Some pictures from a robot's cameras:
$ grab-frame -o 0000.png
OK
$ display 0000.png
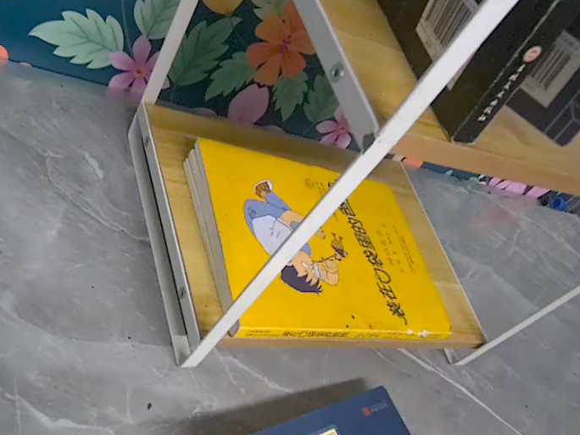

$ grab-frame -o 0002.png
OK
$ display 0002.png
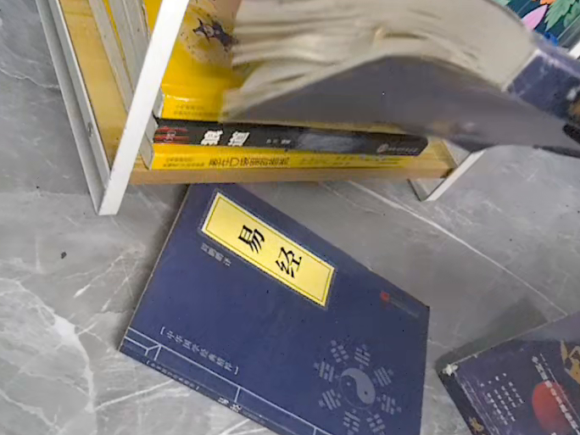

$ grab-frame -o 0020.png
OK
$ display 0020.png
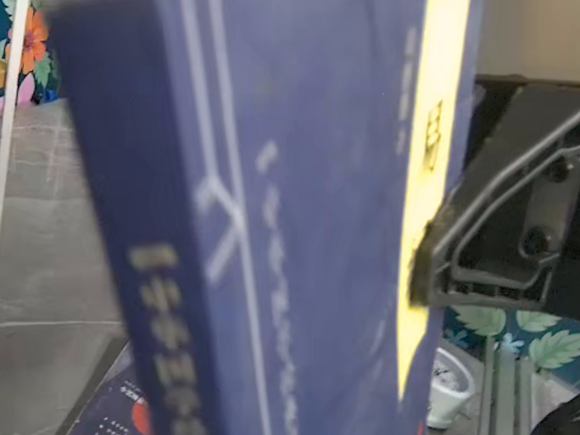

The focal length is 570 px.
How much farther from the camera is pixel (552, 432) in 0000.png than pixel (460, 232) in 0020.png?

412 millimetres

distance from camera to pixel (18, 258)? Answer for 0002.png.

293 millimetres

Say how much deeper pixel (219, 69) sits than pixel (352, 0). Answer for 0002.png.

122 millimetres

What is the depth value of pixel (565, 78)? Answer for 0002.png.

183 millimetres

